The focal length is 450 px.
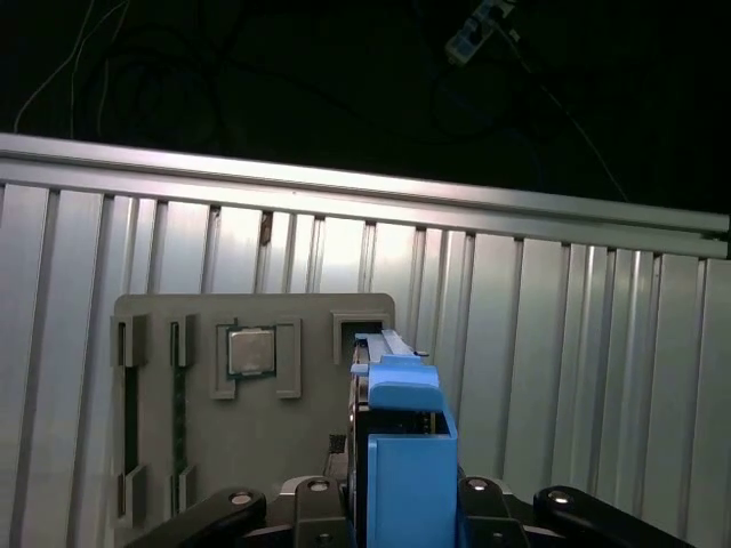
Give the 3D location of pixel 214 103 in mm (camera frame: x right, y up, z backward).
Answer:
(-392, 458, -1163)

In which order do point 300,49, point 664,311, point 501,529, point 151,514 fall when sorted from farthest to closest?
point 300,49, point 664,311, point 151,514, point 501,529

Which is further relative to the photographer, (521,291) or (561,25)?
(561,25)

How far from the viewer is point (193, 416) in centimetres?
33.1

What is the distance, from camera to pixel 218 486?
0.33 meters

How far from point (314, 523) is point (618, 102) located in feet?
4.74

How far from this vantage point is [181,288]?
1.119 ft

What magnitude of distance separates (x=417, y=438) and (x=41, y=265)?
34.2cm

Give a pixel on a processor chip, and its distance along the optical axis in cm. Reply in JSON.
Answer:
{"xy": [252, 351], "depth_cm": 32.8}

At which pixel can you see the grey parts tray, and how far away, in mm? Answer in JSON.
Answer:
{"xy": [230, 434], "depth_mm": 333}

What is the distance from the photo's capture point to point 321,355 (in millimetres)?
338

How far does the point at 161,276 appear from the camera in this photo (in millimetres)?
340

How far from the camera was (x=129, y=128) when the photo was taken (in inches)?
45.43

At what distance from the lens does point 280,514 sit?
0.349 feet

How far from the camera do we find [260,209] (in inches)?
13.73

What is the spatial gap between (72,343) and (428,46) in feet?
3.80

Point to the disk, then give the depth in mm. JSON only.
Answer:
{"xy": [400, 451], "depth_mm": 110}

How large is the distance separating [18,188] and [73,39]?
43.50 inches

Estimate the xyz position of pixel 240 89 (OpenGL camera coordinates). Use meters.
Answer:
(-0.325, 0.495, -1.166)
